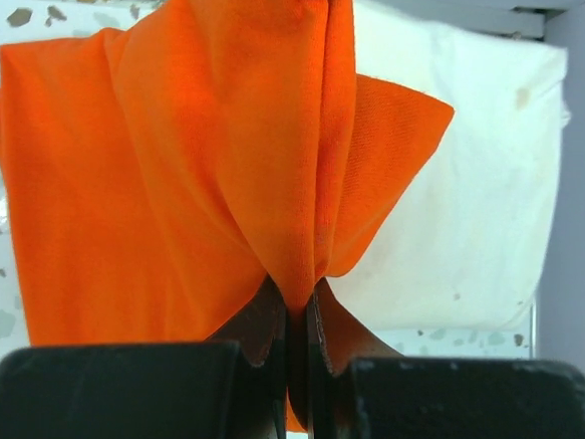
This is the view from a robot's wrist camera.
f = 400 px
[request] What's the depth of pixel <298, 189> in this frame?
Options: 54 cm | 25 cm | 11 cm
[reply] 11 cm
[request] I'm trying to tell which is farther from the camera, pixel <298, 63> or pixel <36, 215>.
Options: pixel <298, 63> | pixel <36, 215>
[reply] pixel <36, 215>
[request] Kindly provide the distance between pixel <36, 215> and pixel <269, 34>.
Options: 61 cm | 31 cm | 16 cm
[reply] 16 cm
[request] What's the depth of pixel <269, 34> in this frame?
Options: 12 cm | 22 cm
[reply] 12 cm
